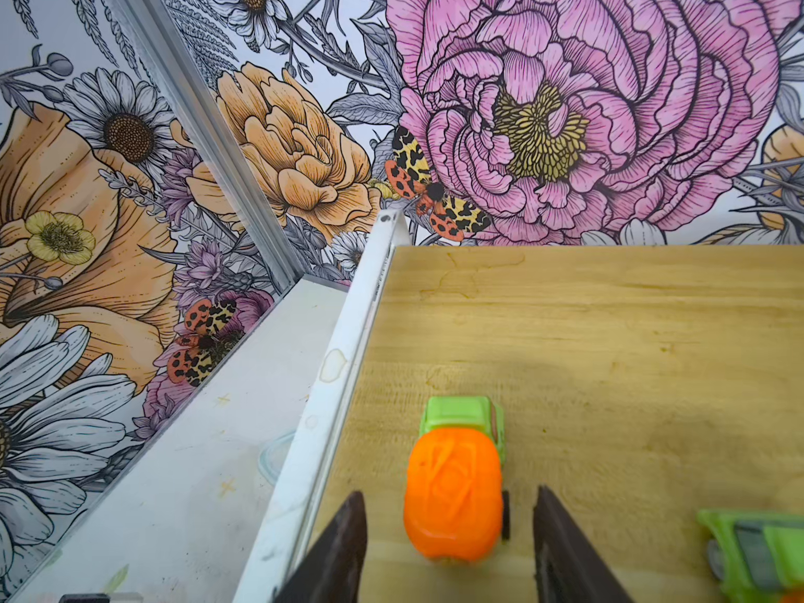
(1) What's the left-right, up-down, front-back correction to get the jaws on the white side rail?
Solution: Left: 1.7 inches, then down: 0.2 inches, then back: 0.0 inches.
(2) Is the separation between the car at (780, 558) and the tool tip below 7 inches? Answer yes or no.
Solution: Yes.
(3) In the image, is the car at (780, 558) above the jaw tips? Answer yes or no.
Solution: No.
